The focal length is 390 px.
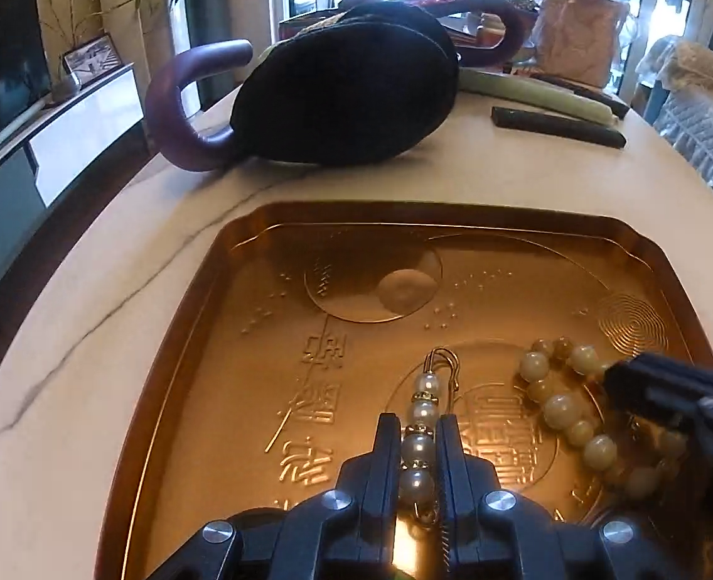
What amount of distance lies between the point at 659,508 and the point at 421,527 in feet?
0.313

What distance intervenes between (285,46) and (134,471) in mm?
213

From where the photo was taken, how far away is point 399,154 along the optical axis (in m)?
0.280

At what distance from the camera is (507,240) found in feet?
0.679

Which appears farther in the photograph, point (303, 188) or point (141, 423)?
point (303, 188)

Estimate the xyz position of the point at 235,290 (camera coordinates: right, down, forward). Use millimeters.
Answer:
(-64, 0, 196)

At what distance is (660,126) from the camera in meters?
1.003

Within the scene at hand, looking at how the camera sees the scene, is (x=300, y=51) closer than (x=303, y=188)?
Yes

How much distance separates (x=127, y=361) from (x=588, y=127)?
1.432 feet

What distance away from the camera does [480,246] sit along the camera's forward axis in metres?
0.206

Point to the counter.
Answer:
[69, 376]

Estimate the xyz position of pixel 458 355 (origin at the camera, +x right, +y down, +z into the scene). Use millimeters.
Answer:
(43, 28, 159)

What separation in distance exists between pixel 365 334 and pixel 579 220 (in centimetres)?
14.2

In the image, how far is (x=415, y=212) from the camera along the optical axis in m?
0.212

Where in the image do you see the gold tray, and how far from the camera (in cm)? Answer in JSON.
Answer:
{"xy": [213, 300], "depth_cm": 18.8}

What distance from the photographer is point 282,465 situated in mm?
131

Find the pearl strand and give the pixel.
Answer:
[423,426]

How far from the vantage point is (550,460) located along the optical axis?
12.1 cm

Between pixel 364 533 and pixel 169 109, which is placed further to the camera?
pixel 169 109

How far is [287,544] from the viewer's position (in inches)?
2.51
